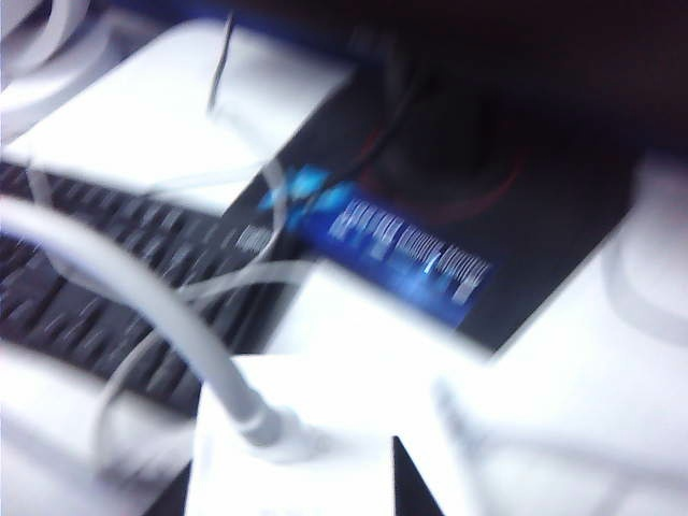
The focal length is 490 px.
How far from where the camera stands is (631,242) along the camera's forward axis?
321mm

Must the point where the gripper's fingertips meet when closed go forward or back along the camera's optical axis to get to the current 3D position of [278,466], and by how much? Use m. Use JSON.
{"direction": "back", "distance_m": 0.020}

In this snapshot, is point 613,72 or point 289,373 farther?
point 613,72

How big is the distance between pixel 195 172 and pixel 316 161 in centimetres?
11.5

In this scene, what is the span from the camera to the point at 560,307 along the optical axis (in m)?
0.304

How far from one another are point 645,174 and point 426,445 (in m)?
0.250

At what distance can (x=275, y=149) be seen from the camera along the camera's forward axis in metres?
0.436

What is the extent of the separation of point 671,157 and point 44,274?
1.520ft

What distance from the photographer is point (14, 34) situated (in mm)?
555

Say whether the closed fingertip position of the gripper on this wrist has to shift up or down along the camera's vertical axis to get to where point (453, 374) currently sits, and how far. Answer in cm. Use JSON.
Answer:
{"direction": "down", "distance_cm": 3.3}

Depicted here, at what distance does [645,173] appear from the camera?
350 mm

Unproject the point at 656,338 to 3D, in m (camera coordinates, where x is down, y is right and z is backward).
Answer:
(0.047, 0.176, -0.282)

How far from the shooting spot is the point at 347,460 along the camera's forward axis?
0.248 feet

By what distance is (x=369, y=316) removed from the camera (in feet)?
1.064

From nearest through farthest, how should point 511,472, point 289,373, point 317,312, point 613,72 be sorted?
point 289,373 < point 613,72 < point 511,472 < point 317,312

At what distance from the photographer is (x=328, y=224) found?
0.363 meters

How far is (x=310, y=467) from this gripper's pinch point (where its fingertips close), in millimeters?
21

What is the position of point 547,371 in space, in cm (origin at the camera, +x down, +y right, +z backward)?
(6.6, 11.4, -28.3)

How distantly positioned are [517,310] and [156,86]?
0.445 m

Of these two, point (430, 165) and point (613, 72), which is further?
point (430, 165)

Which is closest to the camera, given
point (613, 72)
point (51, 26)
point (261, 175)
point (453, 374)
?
point (613, 72)

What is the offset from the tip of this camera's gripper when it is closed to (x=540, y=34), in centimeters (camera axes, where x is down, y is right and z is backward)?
(-13.4, 9.2, -12.0)

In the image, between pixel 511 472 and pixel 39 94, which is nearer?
pixel 511 472

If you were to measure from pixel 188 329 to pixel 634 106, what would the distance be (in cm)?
22.4

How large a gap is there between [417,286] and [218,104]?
0.301m

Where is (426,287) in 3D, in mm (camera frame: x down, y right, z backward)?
(20, 50, -319)

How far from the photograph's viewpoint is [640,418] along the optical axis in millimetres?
259
